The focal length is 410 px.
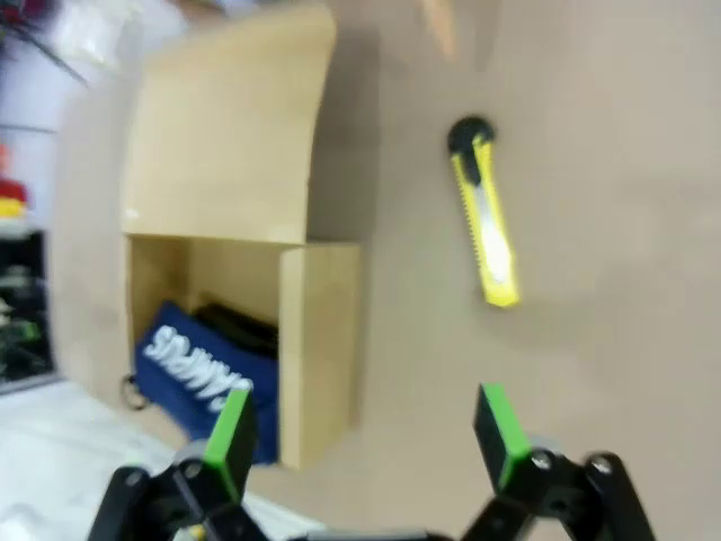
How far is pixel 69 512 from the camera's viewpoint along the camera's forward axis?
1035 mm

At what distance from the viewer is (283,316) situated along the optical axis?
30.7 cm

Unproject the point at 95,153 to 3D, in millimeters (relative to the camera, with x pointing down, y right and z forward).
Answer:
(-233, -500, 628)

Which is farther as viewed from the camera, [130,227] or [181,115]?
[130,227]

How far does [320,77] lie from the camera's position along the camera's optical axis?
0.953 feet

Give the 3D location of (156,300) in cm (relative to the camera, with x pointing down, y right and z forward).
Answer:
(2.6, -24.4, 44.3)

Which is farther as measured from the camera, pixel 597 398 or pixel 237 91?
pixel 237 91

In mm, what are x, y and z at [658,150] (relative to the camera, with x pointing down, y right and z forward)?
(-94, 218, 234)

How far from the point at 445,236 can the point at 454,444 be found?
18.3 centimetres

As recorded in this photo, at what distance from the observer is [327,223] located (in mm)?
383

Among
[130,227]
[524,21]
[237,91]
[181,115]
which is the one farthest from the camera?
[130,227]

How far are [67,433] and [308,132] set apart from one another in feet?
5.633

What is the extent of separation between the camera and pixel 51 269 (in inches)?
31.58

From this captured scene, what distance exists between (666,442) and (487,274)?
0.208 metres

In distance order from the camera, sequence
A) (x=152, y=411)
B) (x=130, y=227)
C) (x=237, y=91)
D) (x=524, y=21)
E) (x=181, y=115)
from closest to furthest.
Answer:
1. (x=524, y=21)
2. (x=237, y=91)
3. (x=181, y=115)
4. (x=130, y=227)
5. (x=152, y=411)

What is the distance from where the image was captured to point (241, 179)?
325mm

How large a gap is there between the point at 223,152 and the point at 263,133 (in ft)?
0.157

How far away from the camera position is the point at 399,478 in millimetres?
367

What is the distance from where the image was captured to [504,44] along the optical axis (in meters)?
0.283

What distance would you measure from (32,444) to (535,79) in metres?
1.855

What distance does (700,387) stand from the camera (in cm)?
22.8

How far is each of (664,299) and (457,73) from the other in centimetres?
24.3

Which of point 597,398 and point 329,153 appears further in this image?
point 329,153
